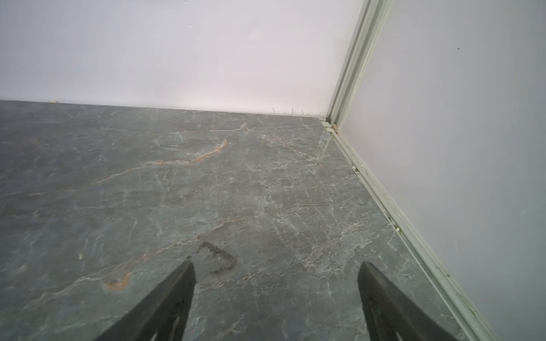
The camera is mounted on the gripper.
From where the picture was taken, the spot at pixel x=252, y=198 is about 25.5 centimetres away.
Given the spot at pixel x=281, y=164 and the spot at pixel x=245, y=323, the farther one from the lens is the spot at pixel x=281, y=164.
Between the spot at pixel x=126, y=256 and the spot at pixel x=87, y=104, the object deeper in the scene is the spot at pixel x=87, y=104.
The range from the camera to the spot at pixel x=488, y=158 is 22.1 centimetres.
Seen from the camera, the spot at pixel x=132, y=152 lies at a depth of 28.0 centimetres.
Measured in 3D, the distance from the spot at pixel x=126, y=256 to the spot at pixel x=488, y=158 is 40.0 centimetres.
